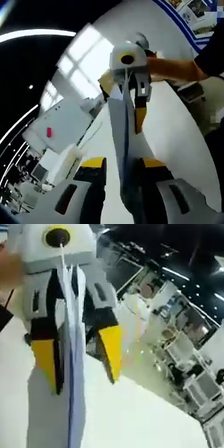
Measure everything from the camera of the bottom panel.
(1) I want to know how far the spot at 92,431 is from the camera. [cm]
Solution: ~42.1 cm
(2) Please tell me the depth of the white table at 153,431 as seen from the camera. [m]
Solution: ~0.602 m
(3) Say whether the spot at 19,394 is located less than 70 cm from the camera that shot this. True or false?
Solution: True
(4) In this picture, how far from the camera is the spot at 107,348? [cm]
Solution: ~16.7 cm
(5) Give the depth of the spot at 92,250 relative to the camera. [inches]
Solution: ~6.8 in
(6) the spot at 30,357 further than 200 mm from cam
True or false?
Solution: True
